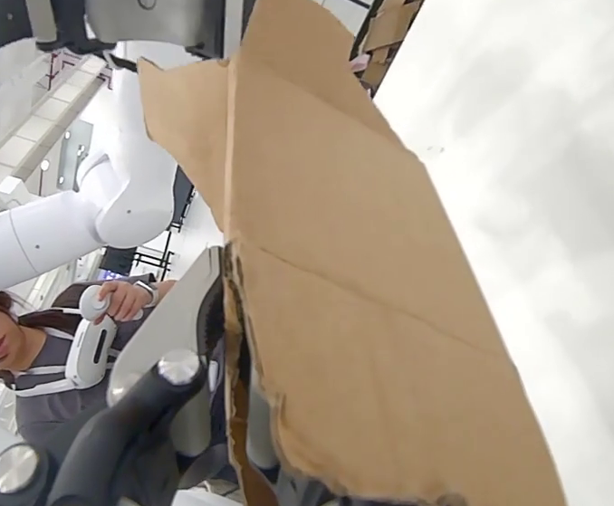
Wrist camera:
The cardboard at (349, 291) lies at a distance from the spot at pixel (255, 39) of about 8.5cm.
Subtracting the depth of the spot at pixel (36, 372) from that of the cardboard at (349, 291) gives -75.9cm.
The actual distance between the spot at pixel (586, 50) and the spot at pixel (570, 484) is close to 28.7cm.
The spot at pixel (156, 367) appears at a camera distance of 8.1cm.
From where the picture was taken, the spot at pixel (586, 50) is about 31.6cm away.
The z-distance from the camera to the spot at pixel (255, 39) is 12.8cm.
